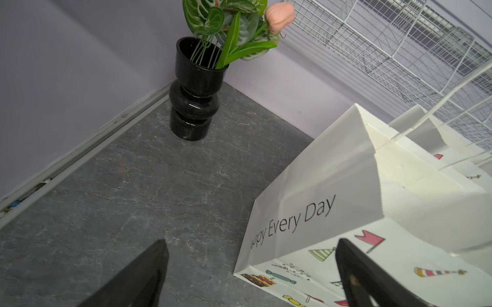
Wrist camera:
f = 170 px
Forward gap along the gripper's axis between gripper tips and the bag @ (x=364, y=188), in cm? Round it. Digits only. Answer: 5
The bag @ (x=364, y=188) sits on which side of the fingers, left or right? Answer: right
